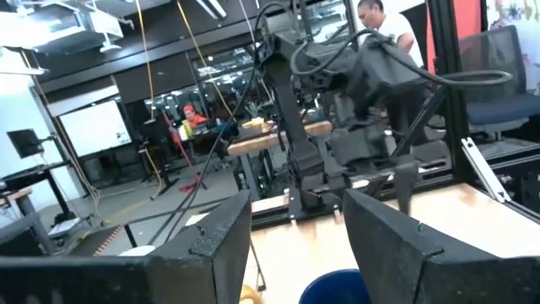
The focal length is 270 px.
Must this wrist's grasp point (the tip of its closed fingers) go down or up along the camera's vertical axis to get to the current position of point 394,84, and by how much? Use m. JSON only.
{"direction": "up", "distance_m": 0.100}

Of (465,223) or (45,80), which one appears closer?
(465,223)

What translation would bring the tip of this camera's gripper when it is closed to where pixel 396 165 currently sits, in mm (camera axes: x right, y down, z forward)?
(146, -6, 232)

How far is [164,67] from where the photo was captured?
4511 millimetres

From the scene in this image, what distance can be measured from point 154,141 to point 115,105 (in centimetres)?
99.5

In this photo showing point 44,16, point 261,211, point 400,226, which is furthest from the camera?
point 44,16

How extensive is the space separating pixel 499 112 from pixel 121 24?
519.3 centimetres

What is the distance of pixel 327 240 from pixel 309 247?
44mm

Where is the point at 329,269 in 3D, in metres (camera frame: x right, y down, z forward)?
(0.104, 0.210, 0.495)

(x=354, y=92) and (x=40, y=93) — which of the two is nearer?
(x=354, y=92)

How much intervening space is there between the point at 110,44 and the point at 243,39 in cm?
214.5

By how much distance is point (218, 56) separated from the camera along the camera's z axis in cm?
446.0

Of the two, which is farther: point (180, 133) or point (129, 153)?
point (129, 153)

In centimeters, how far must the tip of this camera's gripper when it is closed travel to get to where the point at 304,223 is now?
59.6

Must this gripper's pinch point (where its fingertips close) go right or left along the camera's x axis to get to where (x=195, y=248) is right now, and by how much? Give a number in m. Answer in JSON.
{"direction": "left", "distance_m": 0.027}

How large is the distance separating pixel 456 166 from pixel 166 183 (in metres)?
4.885

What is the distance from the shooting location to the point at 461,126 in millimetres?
625

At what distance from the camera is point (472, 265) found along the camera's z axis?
4.6 centimetres

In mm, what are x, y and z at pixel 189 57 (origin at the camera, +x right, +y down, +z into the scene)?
(-1367, -1602, 4472)

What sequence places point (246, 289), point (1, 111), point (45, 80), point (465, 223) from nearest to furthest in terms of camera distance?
point (246, 289) < point (465, 223) < point (1, 111) < point (45, 80)

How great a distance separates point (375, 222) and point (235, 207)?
42 millimetres

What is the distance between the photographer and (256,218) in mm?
747

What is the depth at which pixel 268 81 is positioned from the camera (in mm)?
603

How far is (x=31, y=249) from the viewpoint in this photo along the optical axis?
2.849 meters

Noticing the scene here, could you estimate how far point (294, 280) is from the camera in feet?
1.611

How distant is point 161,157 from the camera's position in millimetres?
4615

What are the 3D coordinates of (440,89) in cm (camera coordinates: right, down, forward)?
(37.8, -14.5, 60.9)
